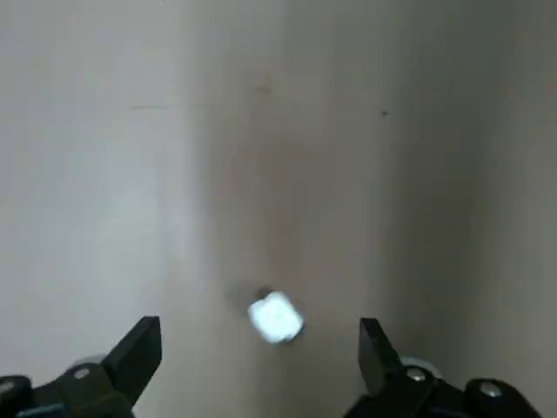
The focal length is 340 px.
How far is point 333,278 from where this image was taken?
0.306m

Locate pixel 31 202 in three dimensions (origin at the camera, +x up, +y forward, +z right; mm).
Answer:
(9, 270, -200)

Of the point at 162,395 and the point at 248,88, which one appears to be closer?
the point at 248,88

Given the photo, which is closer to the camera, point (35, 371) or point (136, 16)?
point (136, 16)

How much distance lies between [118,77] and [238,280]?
18.9 cm

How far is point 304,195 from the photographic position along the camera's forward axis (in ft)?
0.934

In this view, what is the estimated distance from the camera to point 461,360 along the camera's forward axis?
33.8 cm

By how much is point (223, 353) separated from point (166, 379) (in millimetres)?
61

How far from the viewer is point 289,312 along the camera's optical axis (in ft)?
0.981

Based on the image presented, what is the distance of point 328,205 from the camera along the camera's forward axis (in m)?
0.289

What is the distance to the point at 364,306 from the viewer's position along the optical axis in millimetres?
315

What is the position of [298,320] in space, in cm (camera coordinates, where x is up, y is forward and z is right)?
(-9.5, 30.1, 1.6)

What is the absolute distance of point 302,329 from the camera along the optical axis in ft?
1.042

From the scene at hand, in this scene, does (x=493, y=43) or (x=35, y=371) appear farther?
(x=35, y=371)

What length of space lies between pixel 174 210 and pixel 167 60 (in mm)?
116

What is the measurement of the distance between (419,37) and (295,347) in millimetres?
286

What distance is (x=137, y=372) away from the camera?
11.8 cm
